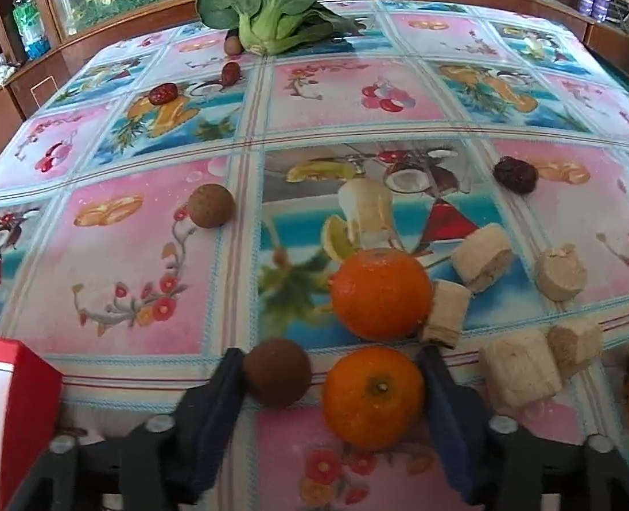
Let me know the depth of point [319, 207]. around 17.4 centimetres
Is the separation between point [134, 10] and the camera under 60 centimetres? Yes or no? no
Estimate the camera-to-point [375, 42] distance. around 32.7 centimetres
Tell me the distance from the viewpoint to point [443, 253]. around 15.1 centimetres
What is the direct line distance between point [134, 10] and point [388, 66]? around 112.6 centimetres
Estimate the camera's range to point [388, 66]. around 28.0 centimetres
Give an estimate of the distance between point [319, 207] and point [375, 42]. around 26.5 centimetres
